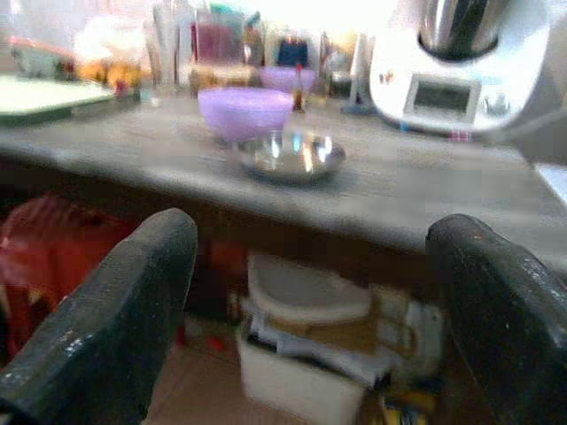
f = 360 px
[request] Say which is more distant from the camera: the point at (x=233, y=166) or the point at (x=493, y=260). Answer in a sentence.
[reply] The point at (x=233, y=166) is more distant.
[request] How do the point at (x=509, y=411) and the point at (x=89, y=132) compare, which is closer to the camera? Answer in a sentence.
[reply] It looks like the point at (x=509, y=411) is nearer.
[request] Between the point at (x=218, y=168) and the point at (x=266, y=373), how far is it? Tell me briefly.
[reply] About 56.6 cm apart.
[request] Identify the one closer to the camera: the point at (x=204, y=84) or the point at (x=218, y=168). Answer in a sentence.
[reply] The nearer one is the point at (x=218, y=168).
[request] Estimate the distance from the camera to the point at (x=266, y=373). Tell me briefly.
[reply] Close to 82.6 cm.
